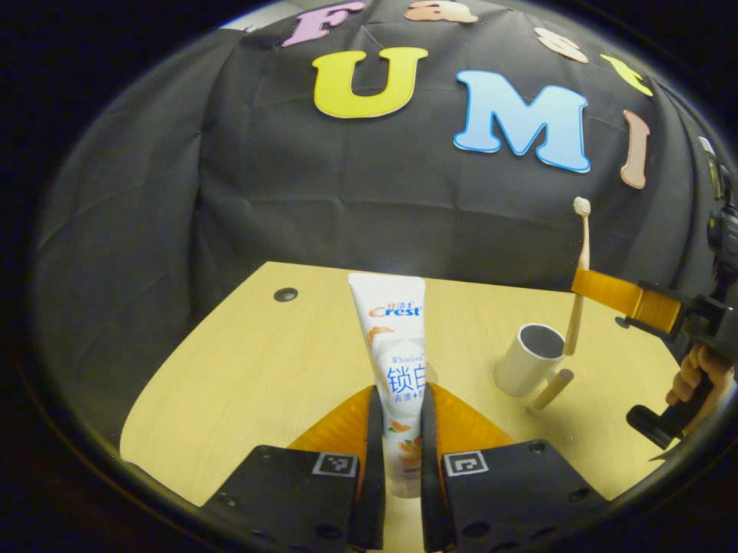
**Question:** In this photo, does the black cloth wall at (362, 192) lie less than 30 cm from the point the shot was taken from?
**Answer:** nope

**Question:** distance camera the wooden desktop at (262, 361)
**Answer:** The camera is 40.6 cm from the wooden desktop at (262, 361).

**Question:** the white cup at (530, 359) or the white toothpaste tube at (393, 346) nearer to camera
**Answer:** Should be the white toothpaste tube.

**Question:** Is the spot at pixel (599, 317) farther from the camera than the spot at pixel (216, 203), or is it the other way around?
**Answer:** It would be the spot at pixel (216, 203).

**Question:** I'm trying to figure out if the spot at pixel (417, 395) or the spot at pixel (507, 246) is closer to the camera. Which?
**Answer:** The spot at pixel (417, 395) is the nearer one.

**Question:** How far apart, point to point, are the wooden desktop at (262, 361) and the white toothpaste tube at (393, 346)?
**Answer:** Around 38.6 cm, point to point.

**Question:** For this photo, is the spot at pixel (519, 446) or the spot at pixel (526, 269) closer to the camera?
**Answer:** It's the spot at pixel (519, 446).

